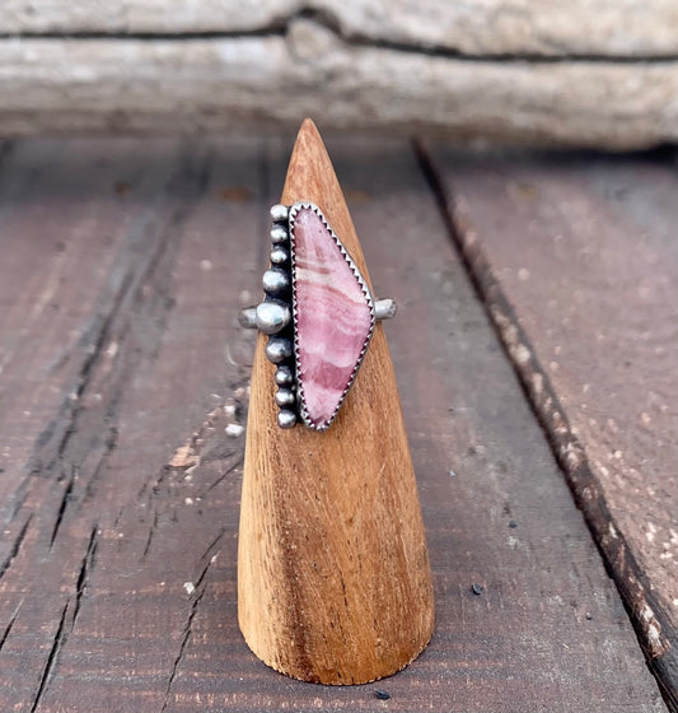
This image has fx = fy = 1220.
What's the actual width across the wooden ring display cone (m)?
0.024 meters
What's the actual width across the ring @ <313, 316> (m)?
0.020 meters
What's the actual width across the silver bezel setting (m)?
0.011 meters
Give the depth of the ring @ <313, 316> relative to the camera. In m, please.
0.157 meters
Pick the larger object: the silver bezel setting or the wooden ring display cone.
The wooden ring display cone
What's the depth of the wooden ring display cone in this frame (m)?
0.162 meters
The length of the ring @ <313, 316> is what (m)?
0.030 meters
